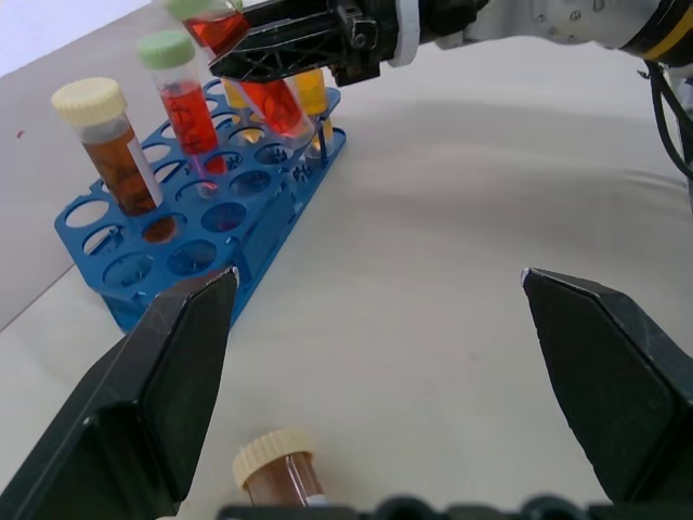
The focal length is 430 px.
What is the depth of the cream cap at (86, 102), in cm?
21.2
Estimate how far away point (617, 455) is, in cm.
6.9
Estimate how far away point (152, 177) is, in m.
0.26
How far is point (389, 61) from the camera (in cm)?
24.9
